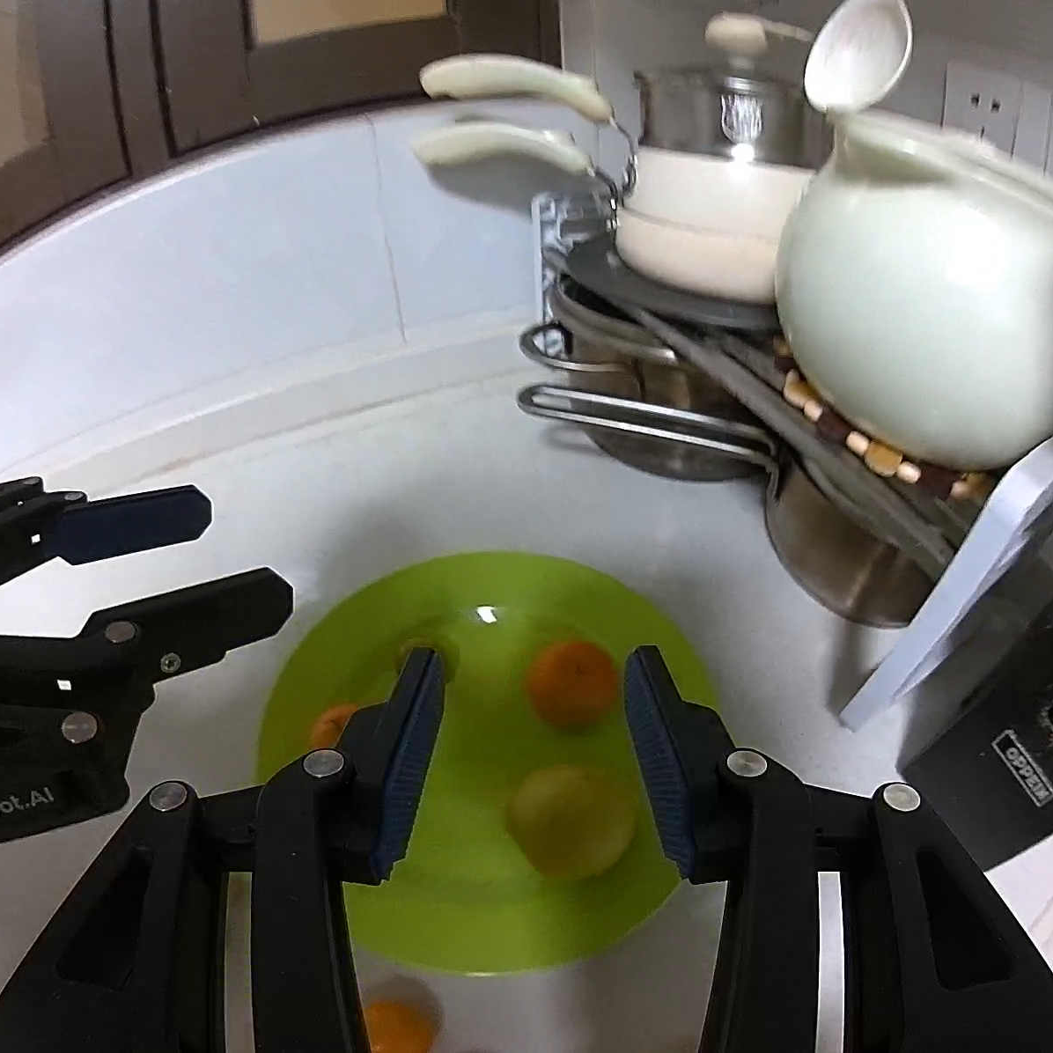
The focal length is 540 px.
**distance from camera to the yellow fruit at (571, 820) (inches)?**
6.8 inches

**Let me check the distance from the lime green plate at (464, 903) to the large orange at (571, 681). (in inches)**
4.3 inches

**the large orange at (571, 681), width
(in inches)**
1.6 inches

